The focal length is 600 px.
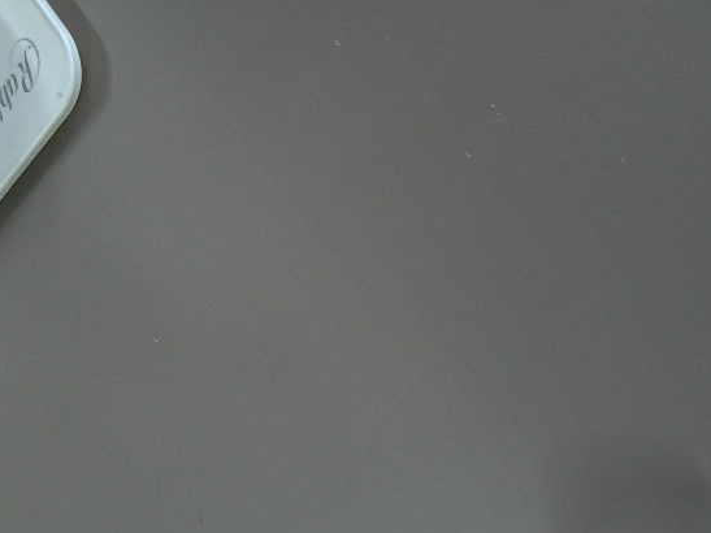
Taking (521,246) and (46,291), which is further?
(46,291)

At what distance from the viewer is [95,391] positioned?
403 millimetres

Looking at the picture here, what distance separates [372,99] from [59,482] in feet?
1.15

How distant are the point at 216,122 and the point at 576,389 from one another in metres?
0.23

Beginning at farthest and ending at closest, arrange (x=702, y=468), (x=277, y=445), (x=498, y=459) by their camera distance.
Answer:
(x=277, y=445) > (x=498, y=459) > (x=702, y=468)

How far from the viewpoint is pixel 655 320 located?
276 millimetres

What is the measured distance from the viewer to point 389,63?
0.30 m

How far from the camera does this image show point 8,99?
377 mm

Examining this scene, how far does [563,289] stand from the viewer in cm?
28.7

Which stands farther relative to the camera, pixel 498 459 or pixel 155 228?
pixel 155 228

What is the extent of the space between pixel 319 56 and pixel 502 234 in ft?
0.42

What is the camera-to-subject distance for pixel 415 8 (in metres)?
0.29

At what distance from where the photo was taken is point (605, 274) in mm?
280

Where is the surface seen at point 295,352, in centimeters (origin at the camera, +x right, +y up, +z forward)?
(-3.4, -4.9, 34.4)

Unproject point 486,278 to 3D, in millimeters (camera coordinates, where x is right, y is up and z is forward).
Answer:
(65, -6, 299)

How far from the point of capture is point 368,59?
29.9 centimetres

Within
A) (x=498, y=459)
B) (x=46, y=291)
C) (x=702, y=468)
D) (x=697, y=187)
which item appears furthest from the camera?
(x=46, y=291)

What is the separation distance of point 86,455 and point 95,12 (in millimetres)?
289

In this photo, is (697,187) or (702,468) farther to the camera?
(702,468)

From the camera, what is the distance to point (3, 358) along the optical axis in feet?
1.40

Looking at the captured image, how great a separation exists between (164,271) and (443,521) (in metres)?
0.22

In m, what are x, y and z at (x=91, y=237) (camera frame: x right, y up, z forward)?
(-0.166, 0.018, 0.380)

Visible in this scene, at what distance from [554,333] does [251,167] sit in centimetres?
18.0
